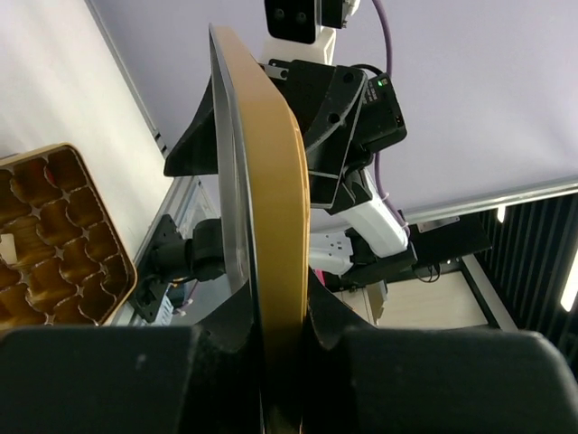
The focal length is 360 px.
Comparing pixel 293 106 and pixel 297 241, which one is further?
pixel 293 106

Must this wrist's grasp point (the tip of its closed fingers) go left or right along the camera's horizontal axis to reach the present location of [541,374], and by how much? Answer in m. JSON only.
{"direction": "right", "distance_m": 0.026}

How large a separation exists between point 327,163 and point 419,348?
236mm

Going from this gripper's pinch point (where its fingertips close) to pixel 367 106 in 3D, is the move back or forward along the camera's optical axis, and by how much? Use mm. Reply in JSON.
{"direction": "forward", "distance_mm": 178}

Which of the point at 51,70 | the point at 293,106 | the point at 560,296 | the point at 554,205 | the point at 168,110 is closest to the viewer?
the point at 293,106

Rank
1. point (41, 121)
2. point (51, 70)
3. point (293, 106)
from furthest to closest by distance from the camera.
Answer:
point (51, 70)
point (41, 121)
point (293, 106)

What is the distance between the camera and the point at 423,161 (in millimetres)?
811

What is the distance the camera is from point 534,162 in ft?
2.659

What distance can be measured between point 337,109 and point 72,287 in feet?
0.983

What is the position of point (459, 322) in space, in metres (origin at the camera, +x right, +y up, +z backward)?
(2.031, -1.238, -4.224)

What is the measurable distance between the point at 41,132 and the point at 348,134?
36.4 centimetres

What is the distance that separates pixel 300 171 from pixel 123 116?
607mm

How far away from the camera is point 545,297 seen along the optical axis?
357.1cm

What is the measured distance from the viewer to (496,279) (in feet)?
14.290

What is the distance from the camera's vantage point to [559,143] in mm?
779

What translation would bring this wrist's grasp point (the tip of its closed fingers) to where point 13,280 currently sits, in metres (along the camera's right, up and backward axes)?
(-0.220, -0.032, -0.134)

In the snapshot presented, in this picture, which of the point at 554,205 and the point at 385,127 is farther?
the point at 554,205

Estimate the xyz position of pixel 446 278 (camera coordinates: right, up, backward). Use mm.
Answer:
(2028, -775, -4568)

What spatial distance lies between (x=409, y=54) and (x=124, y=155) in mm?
544

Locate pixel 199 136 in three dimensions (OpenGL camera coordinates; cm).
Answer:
(-6.4, 5.7, -24.9)

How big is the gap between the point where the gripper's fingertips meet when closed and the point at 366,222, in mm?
364

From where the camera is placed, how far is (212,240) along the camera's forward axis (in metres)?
0.538

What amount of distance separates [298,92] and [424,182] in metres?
0.666

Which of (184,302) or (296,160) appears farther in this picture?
(184,302)

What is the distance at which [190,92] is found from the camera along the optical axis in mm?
726

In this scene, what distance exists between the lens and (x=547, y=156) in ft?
2.631

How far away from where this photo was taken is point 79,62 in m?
0.500
